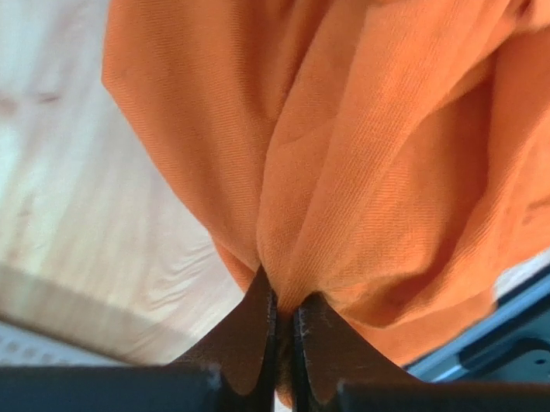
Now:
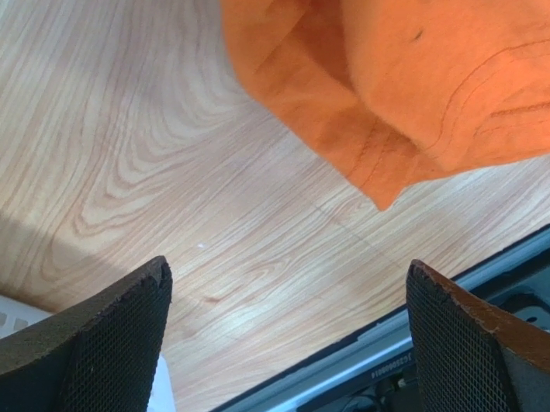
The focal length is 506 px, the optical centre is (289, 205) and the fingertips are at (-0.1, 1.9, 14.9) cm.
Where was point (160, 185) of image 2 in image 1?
[198, 270]
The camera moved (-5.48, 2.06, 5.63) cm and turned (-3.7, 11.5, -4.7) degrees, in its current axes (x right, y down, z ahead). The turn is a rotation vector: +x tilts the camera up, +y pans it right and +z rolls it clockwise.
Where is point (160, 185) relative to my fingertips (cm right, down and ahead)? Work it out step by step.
Same point in image 1: (198, 270)
Lens distortion: small
With the camera's turn undone = (198, 270) rotated by (3.7, -11.5, 4.7) degrees = (85, 227)
Disparity in x = 85 - 160 = -75 px
Pixels from centre = 85 - 289 = -204 px
Depth = (focal length * move right - pixels from centre * move ahead) / disparity = (506 * (-5.48) - (-204) * 5.63) / (-75) = (-2772.88 - (-1148.52)) / (-75) = -1624.36 / (-75) = 21.7 cm
Right of the camera = (x - centre x) * depth / focal length = (160 - 289) * 21.7 / 506 = -5.5 cm
Down from the camera = (y - centre y) * depth / focal length = (185 - 205) * 21.7 / 506 = -0.9 cm
Offset = (right, down, depth) - fingertips = (-5.5, -0.9, 21.7) - (-0.1, 1.9, 14.9) = (-5.4, -2.8, 6.8) cm
Between the fingers? no
